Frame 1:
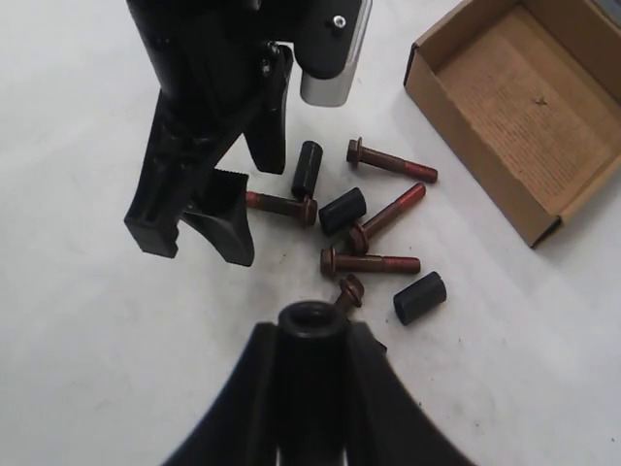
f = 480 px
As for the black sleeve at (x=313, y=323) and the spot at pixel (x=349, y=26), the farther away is the spot at pixel (x=349, y=26).
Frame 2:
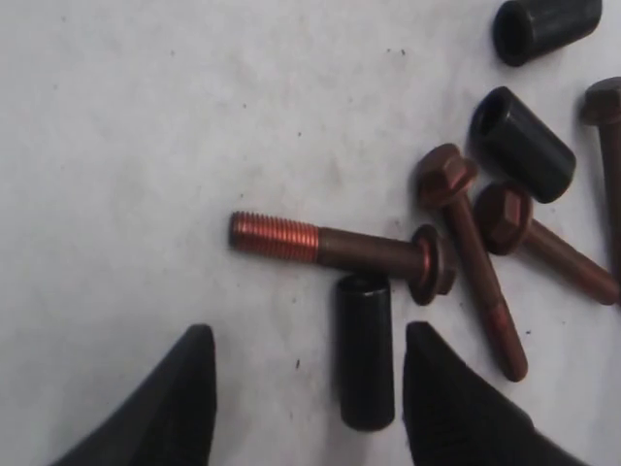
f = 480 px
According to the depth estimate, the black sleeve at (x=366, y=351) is 128 mm from the camera.
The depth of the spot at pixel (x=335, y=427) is 140 mm.
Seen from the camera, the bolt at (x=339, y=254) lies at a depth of 129 mm.
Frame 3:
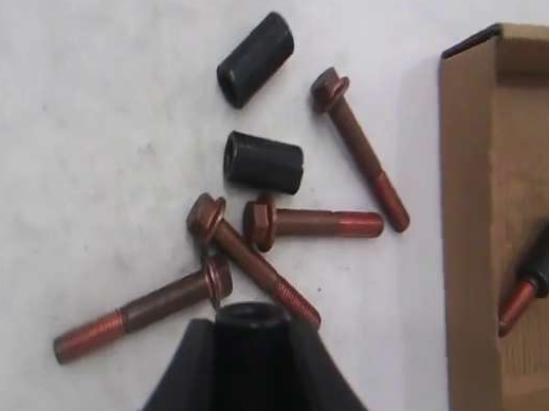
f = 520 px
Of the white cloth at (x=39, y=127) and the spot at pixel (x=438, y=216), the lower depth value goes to the white cloth at (x=39, y=127).
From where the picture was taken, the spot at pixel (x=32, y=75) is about 177 mm away.
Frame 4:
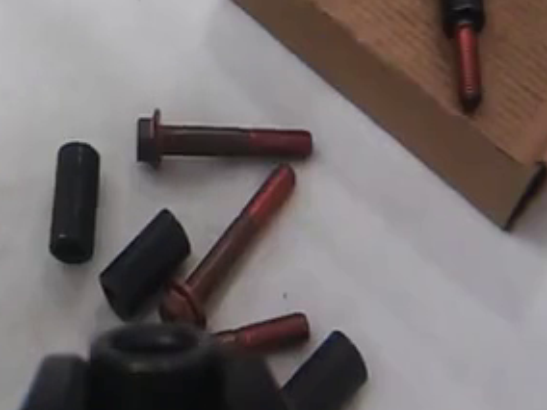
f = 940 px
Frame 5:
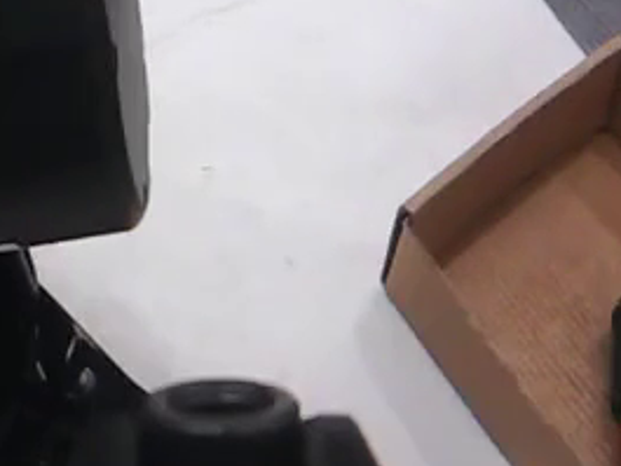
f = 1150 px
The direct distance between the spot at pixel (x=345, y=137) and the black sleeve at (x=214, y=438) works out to 375 mm.
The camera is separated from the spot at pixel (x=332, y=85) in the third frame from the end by 213 mm.
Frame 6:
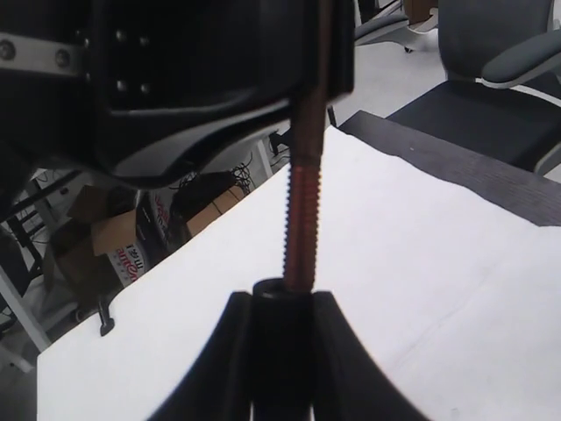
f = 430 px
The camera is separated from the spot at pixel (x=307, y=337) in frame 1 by 104 mm.
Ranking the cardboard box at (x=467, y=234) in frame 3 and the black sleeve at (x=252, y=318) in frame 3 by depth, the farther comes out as the cardboard box.
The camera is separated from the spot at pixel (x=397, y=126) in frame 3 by 236 mm.
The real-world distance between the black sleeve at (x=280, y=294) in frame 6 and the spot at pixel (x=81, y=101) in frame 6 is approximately 75 mm.
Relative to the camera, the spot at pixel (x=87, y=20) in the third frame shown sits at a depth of 184 mm.
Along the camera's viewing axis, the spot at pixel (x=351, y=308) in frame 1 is 290 mm out.
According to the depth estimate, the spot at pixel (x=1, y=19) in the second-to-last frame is 209 mm from the camera.
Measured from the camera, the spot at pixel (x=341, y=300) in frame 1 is 288 mm away.
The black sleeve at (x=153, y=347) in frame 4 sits 108 mm from the camera.
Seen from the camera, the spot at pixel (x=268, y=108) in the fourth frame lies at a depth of 346 mm.
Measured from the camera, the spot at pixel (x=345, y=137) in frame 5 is 475 mm away.
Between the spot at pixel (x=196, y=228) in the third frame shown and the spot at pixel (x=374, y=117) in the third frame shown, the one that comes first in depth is the spot at pixel (x=196, y=228) in the third frame shown.
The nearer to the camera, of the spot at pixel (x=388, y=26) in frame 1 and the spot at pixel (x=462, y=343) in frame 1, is the spot at pixel (x=462, y=343) in frame 1.
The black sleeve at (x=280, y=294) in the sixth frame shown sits 103 mm from the camera.
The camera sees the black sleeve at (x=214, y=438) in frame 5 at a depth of 105 mm.
